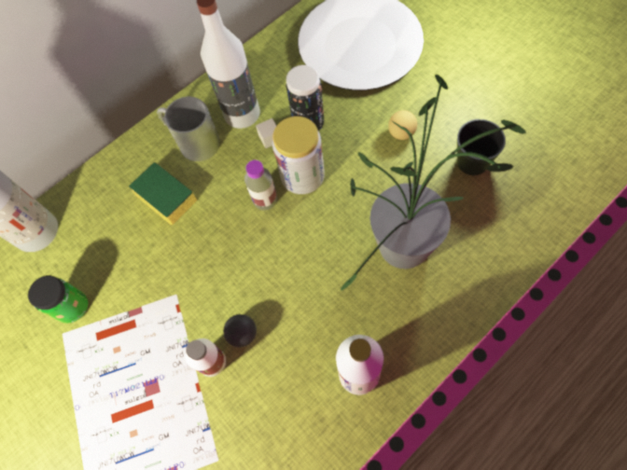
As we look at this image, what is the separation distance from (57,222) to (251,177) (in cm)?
41.3

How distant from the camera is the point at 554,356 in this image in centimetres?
171.5

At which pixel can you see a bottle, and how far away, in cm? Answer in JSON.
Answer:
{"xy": [205, 357], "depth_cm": 87.4}

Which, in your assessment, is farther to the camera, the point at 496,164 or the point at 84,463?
the point at 84,463

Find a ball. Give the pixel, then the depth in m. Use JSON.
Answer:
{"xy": [240, 330], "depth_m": 0.921}

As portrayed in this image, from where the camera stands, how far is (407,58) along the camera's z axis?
1.169 metres

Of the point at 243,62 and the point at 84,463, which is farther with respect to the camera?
the point at 243,62

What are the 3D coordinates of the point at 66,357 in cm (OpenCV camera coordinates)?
(-43.2, 21.5, 98.2)

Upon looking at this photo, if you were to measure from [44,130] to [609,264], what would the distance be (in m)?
1.733

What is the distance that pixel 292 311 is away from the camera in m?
0.985

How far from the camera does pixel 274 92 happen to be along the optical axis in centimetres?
117.5

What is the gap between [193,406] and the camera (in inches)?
36.73

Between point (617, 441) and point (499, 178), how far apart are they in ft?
3.451

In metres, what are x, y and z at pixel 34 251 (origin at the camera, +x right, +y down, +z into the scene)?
(-0.529, 0.031, 1.067)

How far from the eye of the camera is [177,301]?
1.008 meters

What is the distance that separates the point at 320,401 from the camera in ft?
3.021

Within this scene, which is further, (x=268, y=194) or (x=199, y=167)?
(x=199, y=167)

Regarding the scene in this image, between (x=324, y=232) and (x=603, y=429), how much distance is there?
3.868 feet

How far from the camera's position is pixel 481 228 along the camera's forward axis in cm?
102.0

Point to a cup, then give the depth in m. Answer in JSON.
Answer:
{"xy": [480, 145], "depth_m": 1.072}

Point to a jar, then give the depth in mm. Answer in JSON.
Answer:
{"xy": [305, 94], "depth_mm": 1007}
